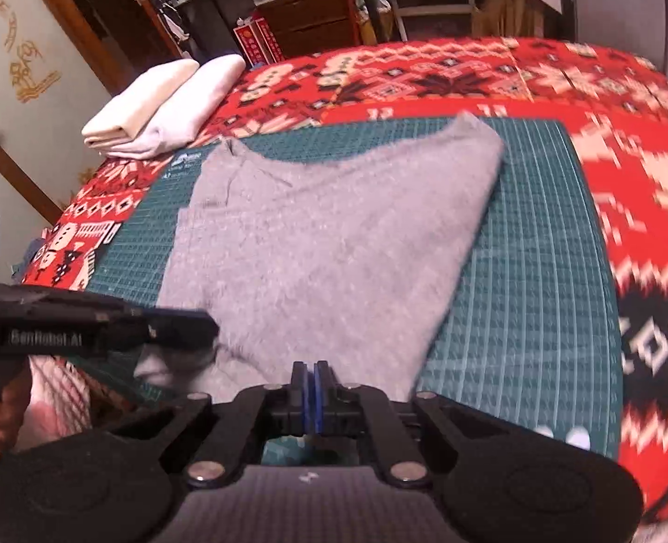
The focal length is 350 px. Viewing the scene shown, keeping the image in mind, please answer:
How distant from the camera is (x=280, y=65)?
523 mm

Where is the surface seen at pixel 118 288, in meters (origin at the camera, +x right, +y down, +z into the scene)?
(-0.205, 0.015, 0.283)

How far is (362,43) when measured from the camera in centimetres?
149.3

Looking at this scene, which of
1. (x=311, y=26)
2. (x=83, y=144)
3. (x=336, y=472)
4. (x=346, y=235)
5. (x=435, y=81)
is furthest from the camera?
(x=311, y=26)

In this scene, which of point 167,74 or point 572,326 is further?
point 167,74

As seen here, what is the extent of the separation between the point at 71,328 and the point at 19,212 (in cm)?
160.7

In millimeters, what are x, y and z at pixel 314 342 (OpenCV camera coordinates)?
(-10, 36, 173)

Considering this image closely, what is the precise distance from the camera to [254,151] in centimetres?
34.6

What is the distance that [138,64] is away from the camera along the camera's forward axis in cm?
217.1

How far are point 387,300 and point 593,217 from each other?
0.512 feet

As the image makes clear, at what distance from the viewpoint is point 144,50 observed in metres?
2.029

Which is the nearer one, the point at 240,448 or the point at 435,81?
the point at 240,448

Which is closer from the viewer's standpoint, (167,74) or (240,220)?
(240,220)

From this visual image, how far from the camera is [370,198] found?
0.217 meters

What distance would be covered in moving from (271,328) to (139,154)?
43.9 cm

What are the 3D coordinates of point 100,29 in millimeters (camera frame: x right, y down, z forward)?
(-1946, -2146, 1880)

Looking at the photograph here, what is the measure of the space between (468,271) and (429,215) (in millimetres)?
39

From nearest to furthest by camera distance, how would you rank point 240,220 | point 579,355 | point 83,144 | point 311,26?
point 579,355 → point 240,220 → point 83,144 → point 311,26

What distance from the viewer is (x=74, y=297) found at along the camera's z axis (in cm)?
16.7

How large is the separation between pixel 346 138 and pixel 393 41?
1.655 metres

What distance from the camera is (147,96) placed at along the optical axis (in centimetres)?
46.8

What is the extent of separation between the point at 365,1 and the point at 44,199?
5.751 feet

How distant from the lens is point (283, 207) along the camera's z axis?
0.243 metres
